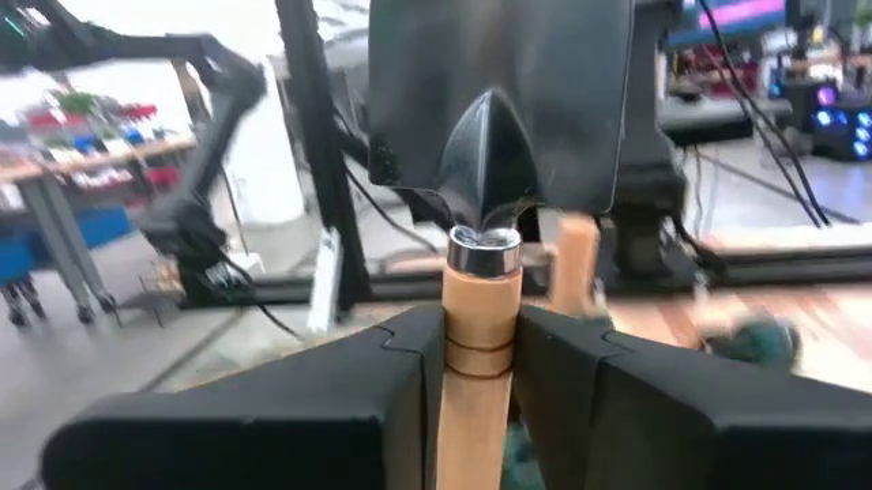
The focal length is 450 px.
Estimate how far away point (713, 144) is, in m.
0.845
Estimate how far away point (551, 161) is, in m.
0.091
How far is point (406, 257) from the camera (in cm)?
71.1
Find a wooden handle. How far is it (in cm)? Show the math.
Pixel: (574, 267)
Edge pixels: (553, 264), (594, 265)
Span in pixels = √((594 - 553)² + (265 - 264)²) = 41 px
Actual span ≈ 1.8 cm
Depth = focal length · actual span / span in pixels = 450 · 1.8 / 41 = 19.8 cm
